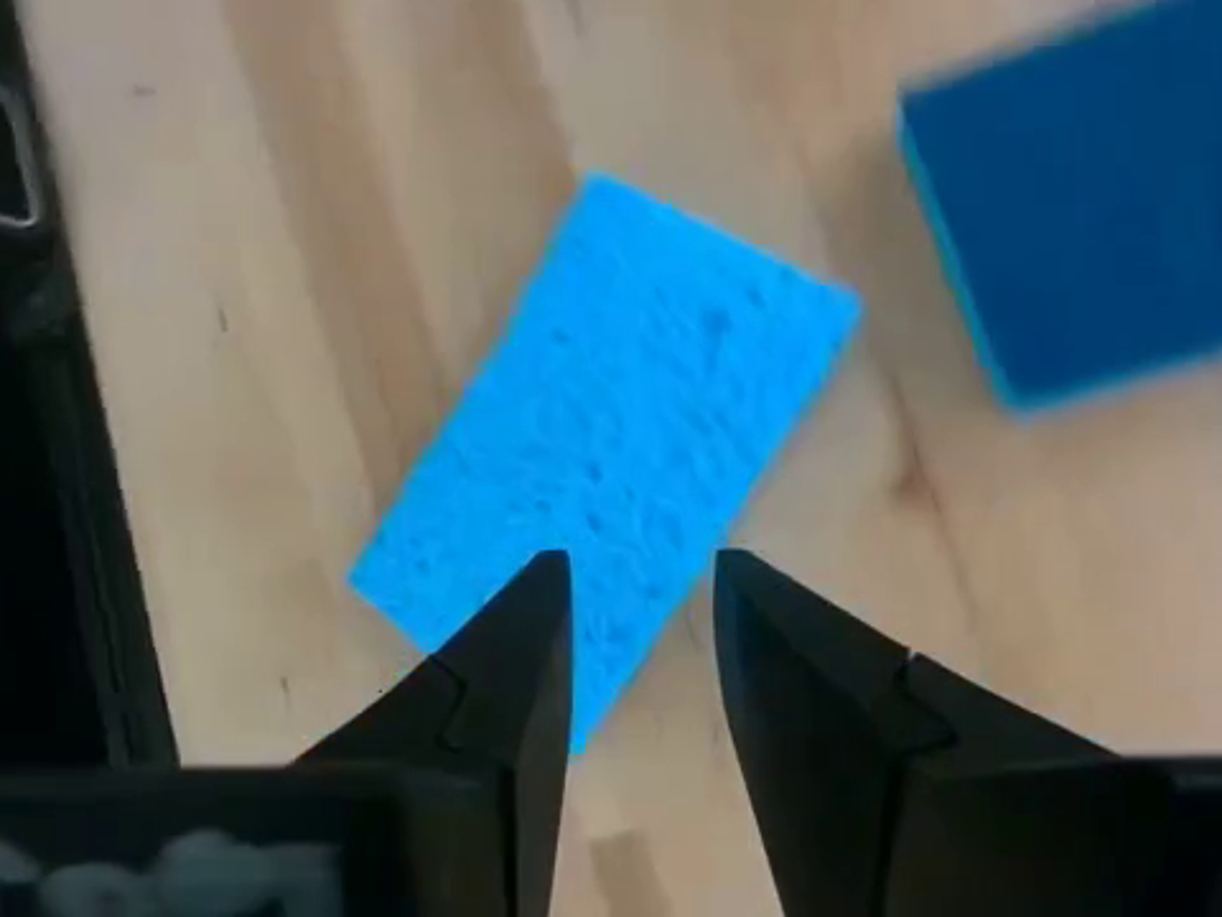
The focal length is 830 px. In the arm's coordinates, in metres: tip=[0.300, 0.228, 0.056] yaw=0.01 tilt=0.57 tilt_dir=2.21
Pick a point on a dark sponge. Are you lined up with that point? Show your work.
Dark sponge: at (1159, 189)
Going straight down, the gripper lands at: (746, 573)
Error right in the picture ≈ 0.074 m
Error up in the picture ≈ 0.068 m
Picture right, in the arm's axes = (cos(yaw), sin(yaw)) = (cos(0.01), sin(0.01)) = (1.000, 0.010)
Picture up, in the arm's axes = (-sin(yaw), cos(yaw)) = (-0.010, 1.000)
Move = error right · picture right + error up · picture up = 0.074 · (1.000, 0.010) + 0.068 · (-0.010, 1.000) = (0.073, 0.069) m
New position = tip + move = (0.300, 0.228) + (0.073, 0.069) = (0.373, 0.297) m
Distance to move = √(0.073² + 0.069²) = 0.100 m
Lined up (within 0.02 m)? 0.100 ≥ 0.02, so no
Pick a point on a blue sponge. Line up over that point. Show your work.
Blue sponge: at (609, 444)
Going straight down, the gripper lands at: (746, 573)
Error right in the picture ≈ -0.026 m
Error up in the picture ≈ 0.026 m
Picture right, in the arm's axes = (cos(yaw), sin(yaw)) = (cos(0.01), sin(0.01)) = (1.000, 0.010)
Picture up, in the arm's axes = (-sin(yaw), cos(yaw)) = (-0.010, 1.000)
Move = error right · picture right + error up · picture up = -0.026 · (1.000, 0.010) + 0.026 · (-0.010, 1.000) = (-0.026, 0.026) m
New position = tip + move = (0.300, 0.228) + (-0.026, 0.026) = (0.274, 0.254) m
Distance to move = √((-0.026)² + 0.026²) = 0.037 m
Lined up before moving (within 0.02 m)? 0.037 ≥ 0.02, so no
